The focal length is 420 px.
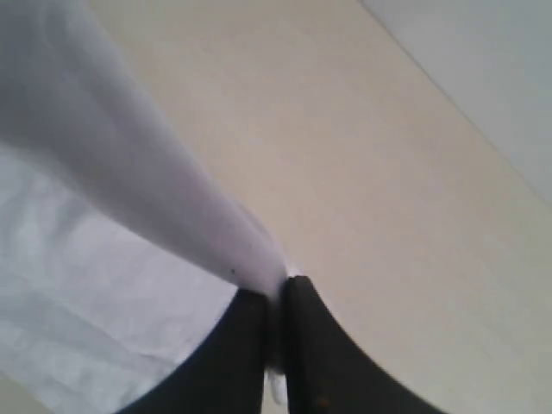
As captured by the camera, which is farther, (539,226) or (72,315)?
(539,226)

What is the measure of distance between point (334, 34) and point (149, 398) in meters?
0.261

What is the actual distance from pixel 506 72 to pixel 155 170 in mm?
211

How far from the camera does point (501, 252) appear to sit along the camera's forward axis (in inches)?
11.70

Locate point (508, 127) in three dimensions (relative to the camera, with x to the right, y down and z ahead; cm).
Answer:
(15.5, -4.2, 28.4)

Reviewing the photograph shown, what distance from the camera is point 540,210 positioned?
0.311m

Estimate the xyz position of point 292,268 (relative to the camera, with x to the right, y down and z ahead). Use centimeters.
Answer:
(1.1, 4.6, 25.3)

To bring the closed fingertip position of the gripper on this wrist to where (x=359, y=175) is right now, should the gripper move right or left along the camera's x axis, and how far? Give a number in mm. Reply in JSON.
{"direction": "right", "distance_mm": 55}

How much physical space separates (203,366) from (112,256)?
6.70 inches

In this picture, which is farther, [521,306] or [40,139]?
[521,306]

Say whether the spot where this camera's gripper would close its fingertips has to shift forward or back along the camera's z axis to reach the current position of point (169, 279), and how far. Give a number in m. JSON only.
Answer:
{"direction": "forward", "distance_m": 0.114}

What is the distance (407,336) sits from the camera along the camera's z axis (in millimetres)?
269

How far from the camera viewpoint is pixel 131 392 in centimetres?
22.5

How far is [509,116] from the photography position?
0.908 feet

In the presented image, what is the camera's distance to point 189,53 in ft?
0.822

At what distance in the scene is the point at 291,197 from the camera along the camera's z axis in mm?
259

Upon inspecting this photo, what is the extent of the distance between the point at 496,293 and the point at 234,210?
189 mm

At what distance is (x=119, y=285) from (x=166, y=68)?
12.4 centimetres

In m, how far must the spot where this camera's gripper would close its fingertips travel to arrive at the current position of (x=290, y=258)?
0.134

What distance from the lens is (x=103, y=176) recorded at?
225 millimetres

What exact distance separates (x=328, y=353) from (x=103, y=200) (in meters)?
0.181

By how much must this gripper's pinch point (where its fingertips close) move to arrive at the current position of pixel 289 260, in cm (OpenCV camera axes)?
(0.9, 1.0, 13.3)

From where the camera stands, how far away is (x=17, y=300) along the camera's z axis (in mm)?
213

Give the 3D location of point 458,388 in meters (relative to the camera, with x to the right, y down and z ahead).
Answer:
(0.117, 0.126, 0.274)
